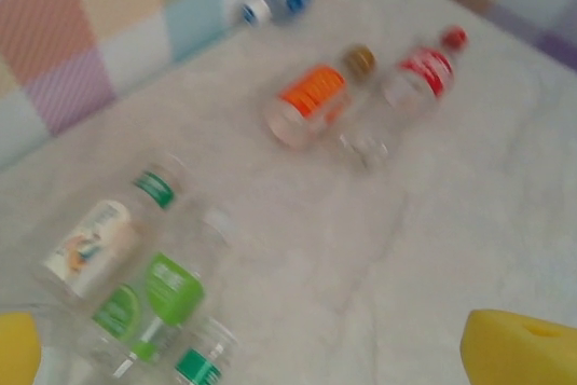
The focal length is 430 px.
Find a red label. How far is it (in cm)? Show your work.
Location: (428, 64)
Edge pixels: (413, 55), (450, 83)
Apparent size = √((450 - 413)² + (83 - 55)²) = 46 px
Real size ≈ 5.1 cm
Distance from the camera = focal length · real size / apparent size = 430 · 5.1 / 46 = 47.7 cm
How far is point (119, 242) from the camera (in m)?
0.358
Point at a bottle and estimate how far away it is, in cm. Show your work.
Location: (313, 101)
Edge pixels: (305, 72), (339, 114)
Apparent size = √((339 - 305)² + (114 - 72)²) = 54 px
Real size ≈ 5.8 cm
Distance from the camera = focal length · real size / apparent size = 430 · 5.8 / 54 = 46.2 cm
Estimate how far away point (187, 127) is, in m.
0.488
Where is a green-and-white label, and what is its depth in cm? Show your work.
Location: (146, 312)
Edge pixels: (122, 340), (183, 269)
Apparent size = √((183 - 122)² + (340 - 269)²) = 94 px
Real size ≈ 6.9 cm
Distance from the camera = focal length · real size / apparent size = 430 · 6.9 / 94 = 31.6 cm
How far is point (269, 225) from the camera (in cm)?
42.8
